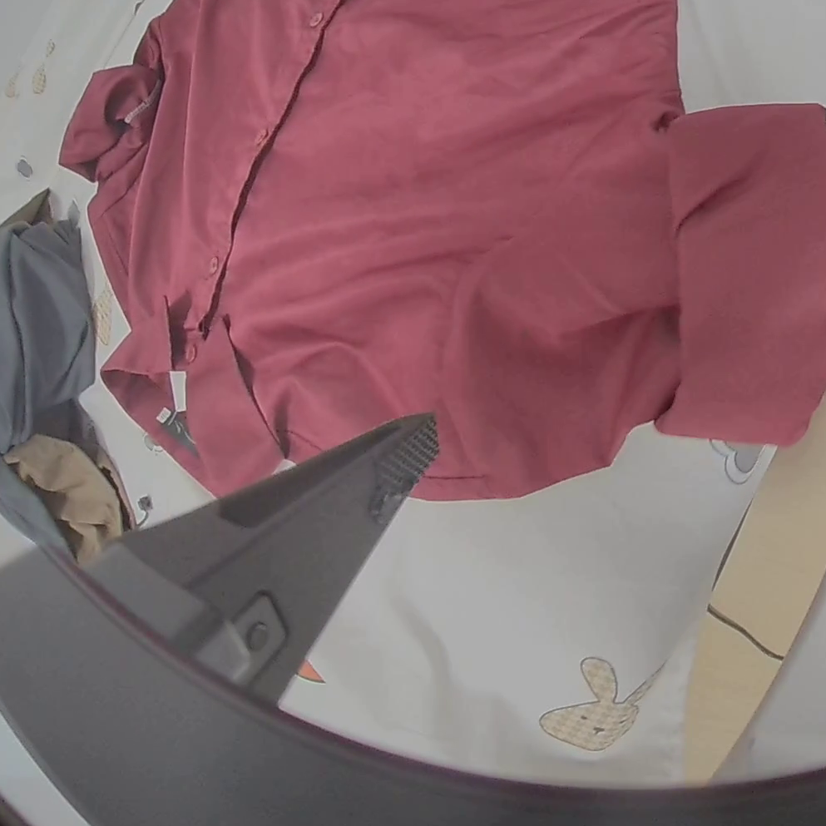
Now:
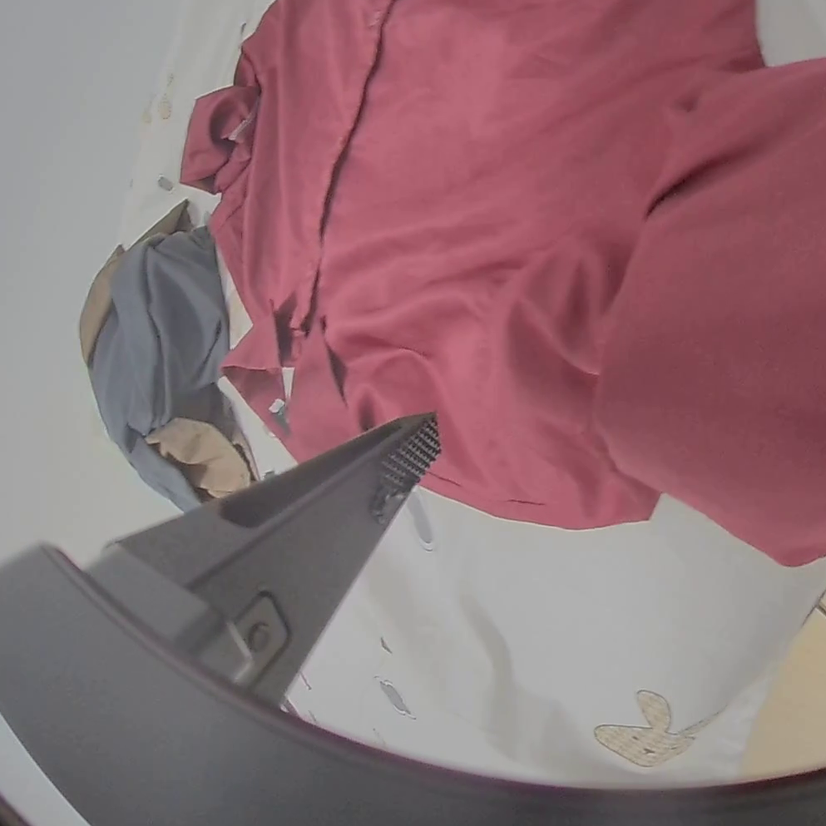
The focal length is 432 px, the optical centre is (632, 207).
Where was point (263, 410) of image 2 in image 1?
[148, 421]
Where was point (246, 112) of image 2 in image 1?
[146, 95]
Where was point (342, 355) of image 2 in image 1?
[250, 354]
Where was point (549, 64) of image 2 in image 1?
[503, 86]
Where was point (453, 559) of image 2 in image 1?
[380, 560]
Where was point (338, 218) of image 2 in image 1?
[254, 212]
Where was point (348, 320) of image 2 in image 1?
[270, 312]
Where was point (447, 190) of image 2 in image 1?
[393, 187]
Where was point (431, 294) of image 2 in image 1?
[372, 283]
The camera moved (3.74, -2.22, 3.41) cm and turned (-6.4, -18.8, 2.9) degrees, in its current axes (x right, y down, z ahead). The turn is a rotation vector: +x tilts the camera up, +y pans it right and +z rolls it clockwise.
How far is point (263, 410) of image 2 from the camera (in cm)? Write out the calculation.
In image 1: (148, 421)
Lens distortion: too large to triangulate
Estimated depth ≈ 25.1 cm
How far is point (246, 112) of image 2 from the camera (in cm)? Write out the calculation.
In image 1: (146, 95)
Lens distortion: too large to triangulate
Estimated depth ≈ 32.7 cm
